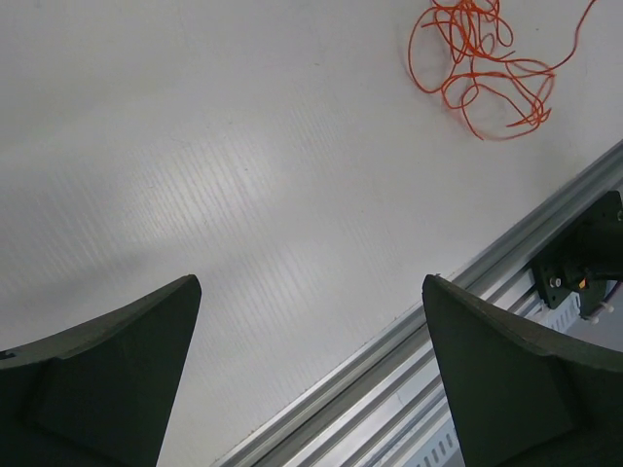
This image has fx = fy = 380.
Quick check: how far is pixel [106, 338] from pixel [332, 163], in centimeters? 24.2 cm
camera to pixel [332, 163] distance pls
In centimeters, please. 30.4 cm
Is pixel [265, 283] located more distant from the camera compared to pixel [153, 419]? Yes or no? yes
distance pixel [265, 283] and pixel [153, 419]
In centimeters, please. 17.6 cm
How far does pixel [607, 182] lie from the point of view of this shot, in centimeters? 51.2 cm
I'd like the distance from the camera to pixel [106, 338]. In centimeters, please. 8.5 cm
Which is at a greater distance from the camera, pixel [313, 230] or pixel [604, 200]? pixel [604, 200]
Calculate the distance from pixel [604, 200] to pixel [607, 182]. In centimeters, please. 3.3 cm
